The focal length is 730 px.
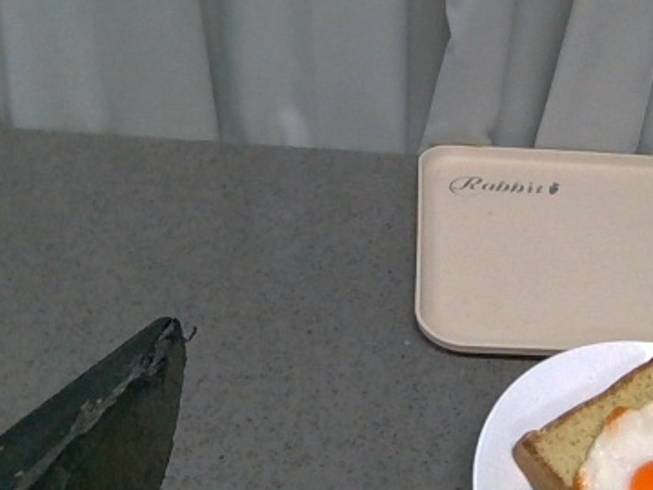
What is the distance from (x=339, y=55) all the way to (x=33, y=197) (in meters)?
0.285

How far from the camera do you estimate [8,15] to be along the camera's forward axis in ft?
2.151

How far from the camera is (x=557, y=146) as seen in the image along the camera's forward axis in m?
0.663

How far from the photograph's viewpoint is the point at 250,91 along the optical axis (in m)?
0.679

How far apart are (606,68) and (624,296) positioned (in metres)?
0.212

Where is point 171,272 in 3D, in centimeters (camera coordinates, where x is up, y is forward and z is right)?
(-1.9, 55.2, -11.2)

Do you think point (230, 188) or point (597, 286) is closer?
point (597, 286)

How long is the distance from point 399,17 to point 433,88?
0.076 metres

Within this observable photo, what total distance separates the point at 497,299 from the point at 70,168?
39.8 centimetres

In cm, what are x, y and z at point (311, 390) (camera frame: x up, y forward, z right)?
(-8.9, 45.7, -0.8)

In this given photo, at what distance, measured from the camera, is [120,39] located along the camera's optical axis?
66.5cm

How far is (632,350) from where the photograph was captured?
1.423 feet

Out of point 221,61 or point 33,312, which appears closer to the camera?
point 33,312

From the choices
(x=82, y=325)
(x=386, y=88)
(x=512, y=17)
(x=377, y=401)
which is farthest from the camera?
(x=386, y=88)

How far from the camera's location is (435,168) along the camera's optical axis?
0.666 metres

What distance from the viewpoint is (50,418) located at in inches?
3.15

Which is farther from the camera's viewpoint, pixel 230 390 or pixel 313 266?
pixel 313 266

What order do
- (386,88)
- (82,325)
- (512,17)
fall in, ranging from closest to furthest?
1. (82,325)
2. (512,17)
3. (386,88)

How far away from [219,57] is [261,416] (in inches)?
14.24

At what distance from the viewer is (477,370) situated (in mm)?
468

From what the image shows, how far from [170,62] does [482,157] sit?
301mm

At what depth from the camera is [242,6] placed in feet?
2.064

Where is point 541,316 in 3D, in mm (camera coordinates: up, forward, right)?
(-51, 507, 153)
